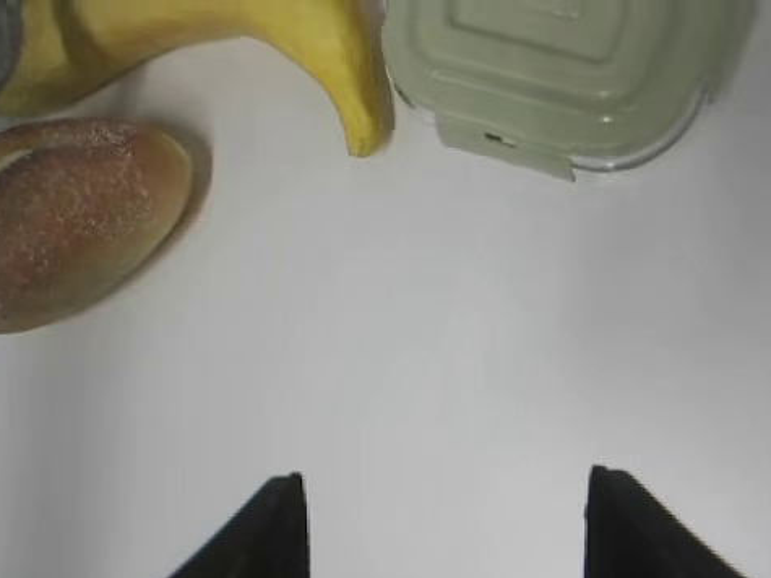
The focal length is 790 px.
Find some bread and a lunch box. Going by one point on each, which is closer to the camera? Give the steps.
Bread: at (59, 218), depth ≈ 28.8 cm
Lunch box: at (570, 72), depth ≈ 23.2 cm
Depths: 23.2 < 28.8
Closer: lunch box
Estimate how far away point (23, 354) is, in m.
0.363
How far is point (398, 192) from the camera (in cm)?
31.1
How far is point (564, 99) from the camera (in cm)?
23.3
